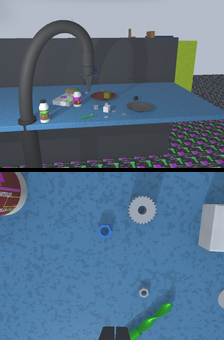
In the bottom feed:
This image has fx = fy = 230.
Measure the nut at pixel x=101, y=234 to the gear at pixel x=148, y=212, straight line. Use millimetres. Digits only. 52
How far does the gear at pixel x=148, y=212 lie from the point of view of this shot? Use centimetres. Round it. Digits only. 21
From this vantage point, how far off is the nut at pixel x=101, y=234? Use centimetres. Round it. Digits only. 24
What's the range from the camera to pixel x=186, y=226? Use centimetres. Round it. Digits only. 24
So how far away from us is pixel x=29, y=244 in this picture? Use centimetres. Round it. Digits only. 25
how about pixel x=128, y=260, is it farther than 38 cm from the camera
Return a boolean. False
